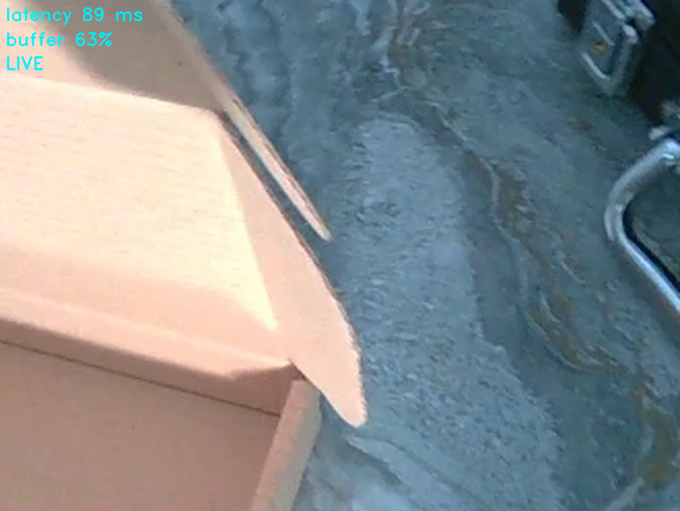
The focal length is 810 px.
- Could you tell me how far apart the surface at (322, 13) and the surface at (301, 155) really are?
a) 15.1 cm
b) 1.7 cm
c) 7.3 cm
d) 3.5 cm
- c
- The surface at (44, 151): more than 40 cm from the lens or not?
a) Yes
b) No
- b
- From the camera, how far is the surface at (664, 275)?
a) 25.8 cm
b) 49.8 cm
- a
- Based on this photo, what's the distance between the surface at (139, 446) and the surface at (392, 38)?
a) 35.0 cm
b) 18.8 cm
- b
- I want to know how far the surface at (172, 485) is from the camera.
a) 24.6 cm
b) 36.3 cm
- a
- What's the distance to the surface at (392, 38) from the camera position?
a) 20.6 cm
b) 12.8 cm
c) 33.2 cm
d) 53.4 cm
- c
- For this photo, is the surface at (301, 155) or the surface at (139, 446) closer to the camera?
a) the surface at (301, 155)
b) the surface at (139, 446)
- b
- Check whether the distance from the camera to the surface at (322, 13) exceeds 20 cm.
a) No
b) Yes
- b
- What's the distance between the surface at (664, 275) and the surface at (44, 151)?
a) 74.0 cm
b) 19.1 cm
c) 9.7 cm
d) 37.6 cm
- b
